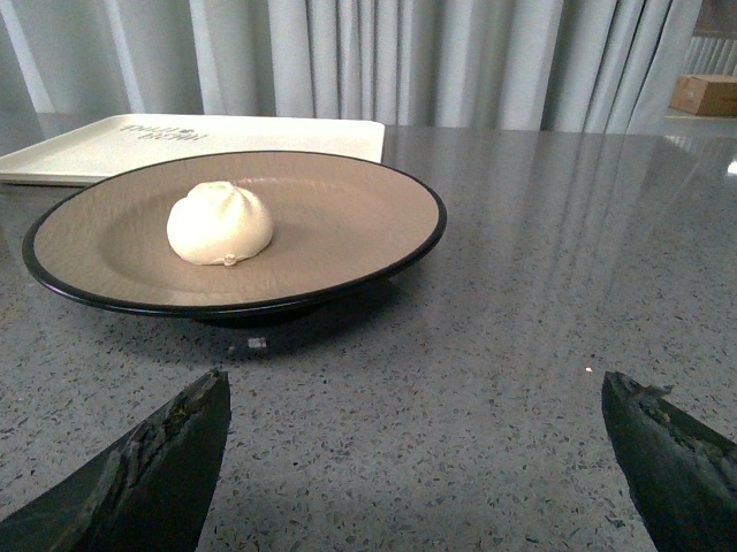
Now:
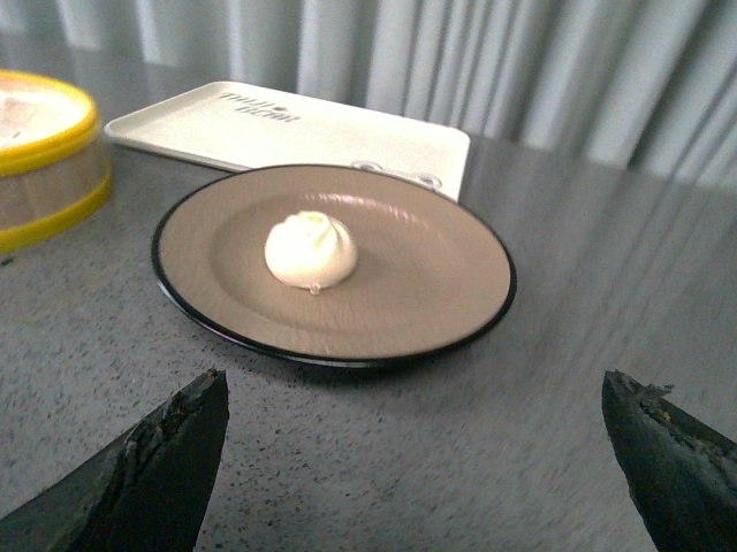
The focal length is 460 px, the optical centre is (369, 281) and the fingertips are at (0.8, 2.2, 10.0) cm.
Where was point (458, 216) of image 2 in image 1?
[378, 173]
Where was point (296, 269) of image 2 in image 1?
[204, 243]
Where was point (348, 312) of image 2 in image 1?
[270, 277]
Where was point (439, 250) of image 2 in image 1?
[363, 208]
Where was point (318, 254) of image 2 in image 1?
[225, 221]
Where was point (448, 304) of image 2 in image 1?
[377, 247]
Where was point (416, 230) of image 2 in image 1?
[337, 196]
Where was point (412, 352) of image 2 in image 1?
[339, 284]
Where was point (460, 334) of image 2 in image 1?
[390, 263]
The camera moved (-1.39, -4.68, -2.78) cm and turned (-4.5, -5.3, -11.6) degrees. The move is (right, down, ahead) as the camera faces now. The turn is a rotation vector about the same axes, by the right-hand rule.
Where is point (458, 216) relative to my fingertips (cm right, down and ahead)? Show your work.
Same point in image 1: (378, 173)
Lens distortion: small
With the camera's turn undone = (378, 173) rotated by (4.5, 5.3, 11.6) degrees = (447, 142)
Parallax in y = 142 - 216 = -74 px
Pixels from centre = 142 - 281 = -139 px
Depth = (focal length × move down - pixels from centre × move ahead) / parallax = (460 × (-4.68) - (-139) × (-2.78)) / (-74) = (-2152.8 - 386.42) / (-74) = -2539.22 / (-74) = 34.3 cm
Right of the camera = (x - centre x) × depth / focal length = (458 - 369) × 34.3 / 460 = 6.6 cm
Down from the camera = (y - centre y) × depth / focal length = (216 - 281) × 34.3 / 460 = -4.8 cm
Offset = (right, down, depth) - fingertips = (6.6, -4.8, 34.3) - (0.8, 2.2, 10.0) = (5.8, -7.0, 24.3) cm
Between the fingers? no
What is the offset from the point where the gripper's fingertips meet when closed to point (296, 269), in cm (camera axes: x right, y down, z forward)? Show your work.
Same point in image 1: (204, 243)
Lens distortion: small
With the camera's turn undone = (204, 243) rotated by (4.5, 5.3, 11.6) degrees = (263, 180)
Parallax in y = 180 - 269 = -89 px
Pixels from centre = 180 - 281 = -101 px
Depth = (focal length × move down - pixels from centre × move ahead) / parallax = (460 × (-4.68) - (-101) × (-2.78)) / (-89) = (-2152.8 - 280.78) / (-89) = -2433.58 / (-89) = 27.3 cm
Right of the camera = (x - centre x) × depth / focal length = (296 - 369) × 27.3 / 460 = -4.3 cm
Down from the camera = (y - centre y) × depth / focal length = (269 - 281) × 27.3 / 460 = -0.7 cm
Offset = (right, down, depth) - fingertips = (-4.3, -0.7, 27.3) - (0.8, 2.2, 10.0) = (-5.1, -2.9, 17.3) cm
Between the fingers? no
